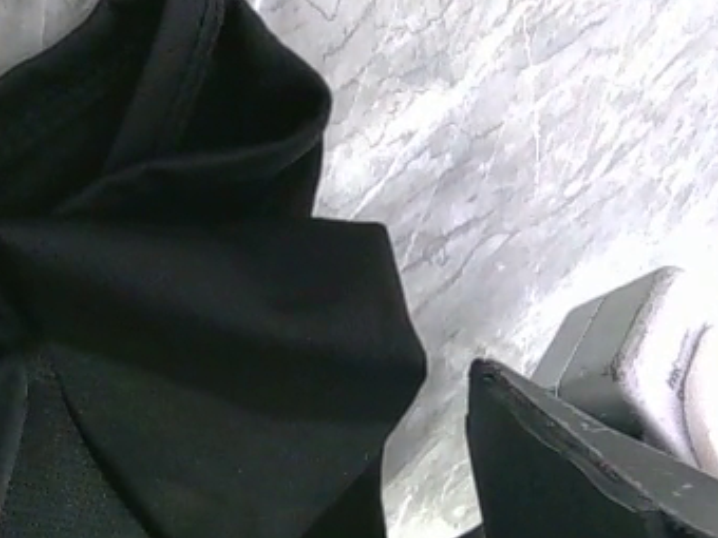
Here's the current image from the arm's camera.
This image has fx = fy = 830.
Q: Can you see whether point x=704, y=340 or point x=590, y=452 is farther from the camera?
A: point x=704, y=340
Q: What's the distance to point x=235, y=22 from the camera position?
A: 14 cm
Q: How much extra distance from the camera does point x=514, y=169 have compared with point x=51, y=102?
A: 12 cm
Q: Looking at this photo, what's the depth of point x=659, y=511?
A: 8 cm
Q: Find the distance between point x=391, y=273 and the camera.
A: 17 cm
